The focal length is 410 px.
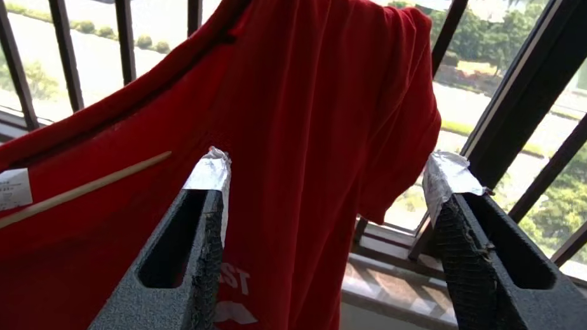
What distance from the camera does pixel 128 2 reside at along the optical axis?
0.610 metres

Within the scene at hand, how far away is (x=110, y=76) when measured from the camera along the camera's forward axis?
2.321 feet

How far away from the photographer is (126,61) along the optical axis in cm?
66.3

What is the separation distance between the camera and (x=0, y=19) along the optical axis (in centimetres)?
67.9

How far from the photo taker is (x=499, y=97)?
541 mm

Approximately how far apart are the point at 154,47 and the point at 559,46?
0.548 metres

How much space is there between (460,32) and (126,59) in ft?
1.603

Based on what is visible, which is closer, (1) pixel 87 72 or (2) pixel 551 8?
(2) pixel 551 8

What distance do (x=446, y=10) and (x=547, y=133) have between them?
221 mm

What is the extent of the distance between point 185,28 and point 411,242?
1.668 feet

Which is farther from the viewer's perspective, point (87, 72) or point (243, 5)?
point (87, 72)

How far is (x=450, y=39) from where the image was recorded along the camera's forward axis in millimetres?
508

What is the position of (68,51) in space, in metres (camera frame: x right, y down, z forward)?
(-0.363, -0.184, 0.683)

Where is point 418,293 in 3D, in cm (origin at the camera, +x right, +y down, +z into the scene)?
(21.4, 22.1, 71.1)

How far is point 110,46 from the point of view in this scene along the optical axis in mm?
674

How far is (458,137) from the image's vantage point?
0.609m

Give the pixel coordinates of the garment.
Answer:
(294, 113)
